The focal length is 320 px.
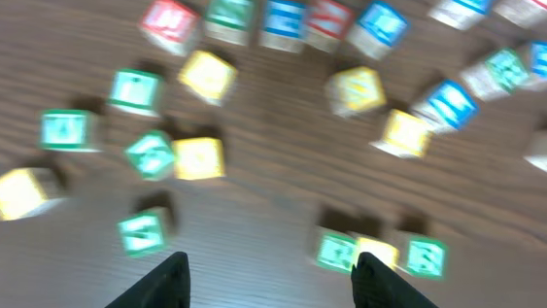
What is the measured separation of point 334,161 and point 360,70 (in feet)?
0.270

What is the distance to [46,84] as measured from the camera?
0.883ft

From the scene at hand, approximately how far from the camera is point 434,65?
12.01 inches

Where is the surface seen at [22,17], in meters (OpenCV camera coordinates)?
(-0.219, -0.119, 0.271)

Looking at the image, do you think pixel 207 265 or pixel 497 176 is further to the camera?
pixel 497 176

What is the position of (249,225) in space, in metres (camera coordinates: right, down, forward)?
(-0.021, 0.064, 0.278)

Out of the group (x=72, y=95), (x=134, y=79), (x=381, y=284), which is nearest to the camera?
(x=381, y=284)

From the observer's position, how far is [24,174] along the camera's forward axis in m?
0.234

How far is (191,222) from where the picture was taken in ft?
0.896

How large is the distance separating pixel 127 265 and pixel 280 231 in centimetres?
13.4

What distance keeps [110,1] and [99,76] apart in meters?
0.069

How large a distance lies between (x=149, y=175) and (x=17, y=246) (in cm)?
13.3

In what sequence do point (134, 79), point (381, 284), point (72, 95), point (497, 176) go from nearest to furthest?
1. point (381, 284)
2. point (134, 79)
3. point (72, 95)
4. point (497, 176)

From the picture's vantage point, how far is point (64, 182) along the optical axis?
10.43 inches

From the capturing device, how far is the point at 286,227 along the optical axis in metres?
0.281

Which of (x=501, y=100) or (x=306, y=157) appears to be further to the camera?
(x=501, y=100)

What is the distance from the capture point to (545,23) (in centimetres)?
32.0

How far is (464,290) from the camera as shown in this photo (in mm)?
293

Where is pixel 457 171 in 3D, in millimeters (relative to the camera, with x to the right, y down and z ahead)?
(174, 17, 300)

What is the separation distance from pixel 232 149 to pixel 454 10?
0.776ft

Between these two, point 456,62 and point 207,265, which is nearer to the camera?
point 207,265

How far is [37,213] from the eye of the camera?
0.254 metres

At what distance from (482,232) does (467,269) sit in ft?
0.123
